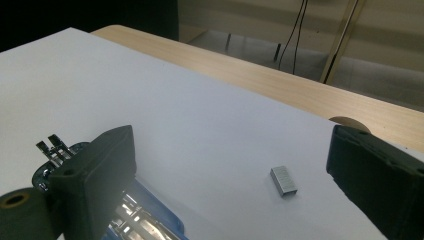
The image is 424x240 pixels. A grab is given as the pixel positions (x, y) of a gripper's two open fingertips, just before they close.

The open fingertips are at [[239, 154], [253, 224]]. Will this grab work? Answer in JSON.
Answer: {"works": false, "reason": "misses"}

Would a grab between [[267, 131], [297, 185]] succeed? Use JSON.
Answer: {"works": false, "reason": "finger_hits_object"}

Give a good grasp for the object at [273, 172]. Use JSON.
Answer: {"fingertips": [[262, 186], [301, 177]]}

